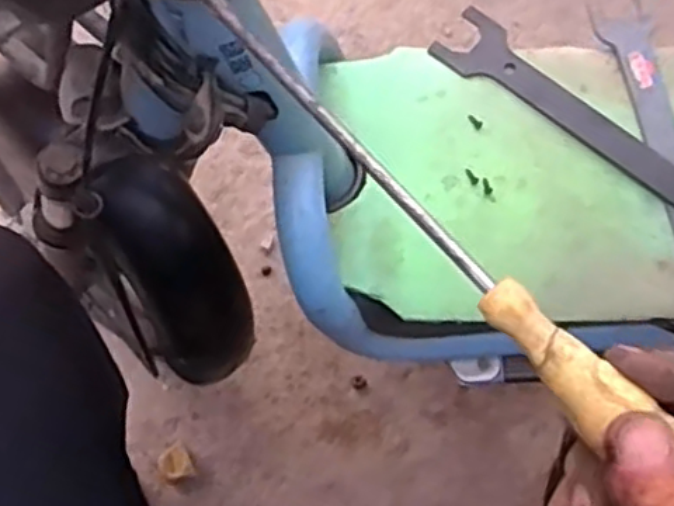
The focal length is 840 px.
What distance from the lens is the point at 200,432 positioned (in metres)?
0.950

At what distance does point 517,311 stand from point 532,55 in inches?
20.57

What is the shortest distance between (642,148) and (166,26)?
430 millimetres

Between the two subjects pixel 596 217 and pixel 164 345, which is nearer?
pixel 596 217

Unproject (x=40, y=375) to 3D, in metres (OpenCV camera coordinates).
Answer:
(-0.193, 0.080, 0.557)

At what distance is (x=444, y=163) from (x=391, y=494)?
1.306 ft

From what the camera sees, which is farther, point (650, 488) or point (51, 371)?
point (51, 371)

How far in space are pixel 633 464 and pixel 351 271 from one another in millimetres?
434

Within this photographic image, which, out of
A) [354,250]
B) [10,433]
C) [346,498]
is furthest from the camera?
[346,498]

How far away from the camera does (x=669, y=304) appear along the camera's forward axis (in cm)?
67.9

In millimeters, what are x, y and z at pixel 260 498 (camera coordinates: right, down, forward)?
(-83, 266, 913)

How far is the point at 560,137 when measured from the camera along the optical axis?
0.719 m

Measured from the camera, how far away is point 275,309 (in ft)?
3.323

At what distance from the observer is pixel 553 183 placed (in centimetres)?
70.1

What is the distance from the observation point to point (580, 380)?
277 millimetres

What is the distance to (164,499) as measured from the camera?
3.036 feet

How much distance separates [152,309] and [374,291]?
22.8 centimetres

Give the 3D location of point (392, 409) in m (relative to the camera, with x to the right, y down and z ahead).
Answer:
(0.064, 0.179, 0.959)

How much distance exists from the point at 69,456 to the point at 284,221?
21.5 cm

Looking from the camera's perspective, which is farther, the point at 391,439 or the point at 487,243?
the point at 391,439

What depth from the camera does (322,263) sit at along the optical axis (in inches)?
24.34

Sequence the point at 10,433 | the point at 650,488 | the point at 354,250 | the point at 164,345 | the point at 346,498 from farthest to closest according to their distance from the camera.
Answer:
the point at 346,498, the point at 164,345, the point at 354,250, the point at 10,433, the point at 650,488

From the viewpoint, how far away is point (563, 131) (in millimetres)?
723
